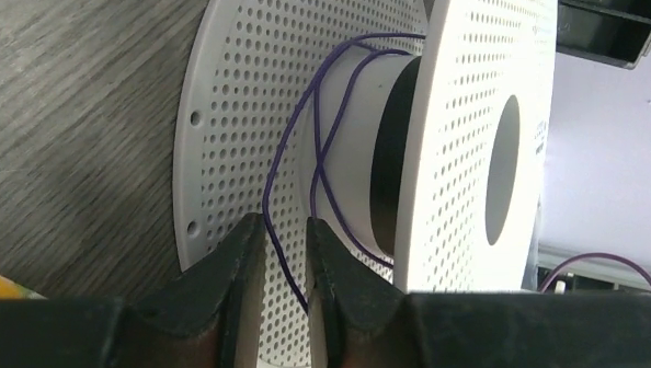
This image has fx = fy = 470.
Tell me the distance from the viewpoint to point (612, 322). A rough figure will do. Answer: 0.04 metres.
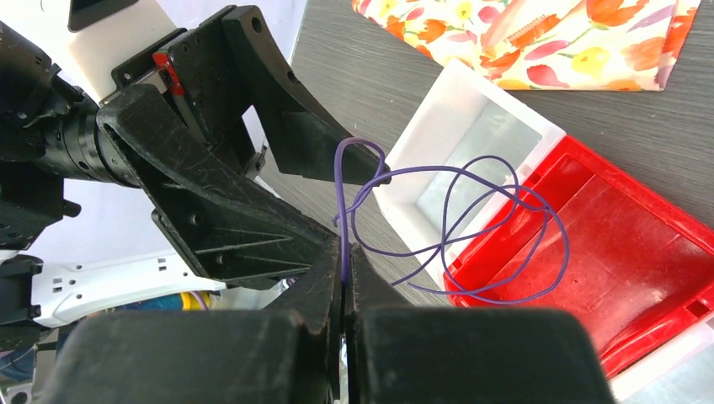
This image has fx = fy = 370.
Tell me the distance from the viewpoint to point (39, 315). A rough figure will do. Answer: 0.38 metres.
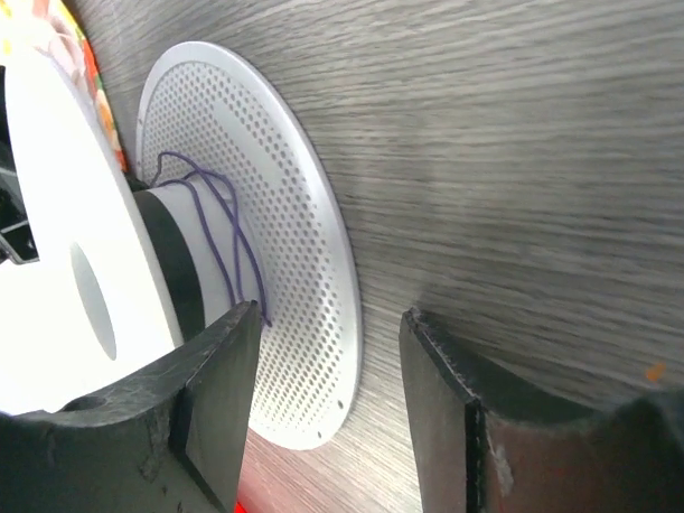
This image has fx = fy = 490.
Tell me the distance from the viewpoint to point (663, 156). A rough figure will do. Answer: 0.09 metres.
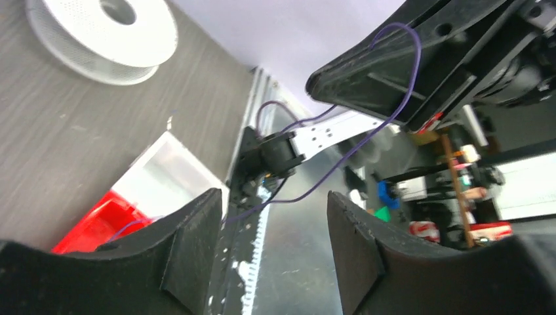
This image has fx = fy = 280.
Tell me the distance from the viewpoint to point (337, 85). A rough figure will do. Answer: 0.17 metres.
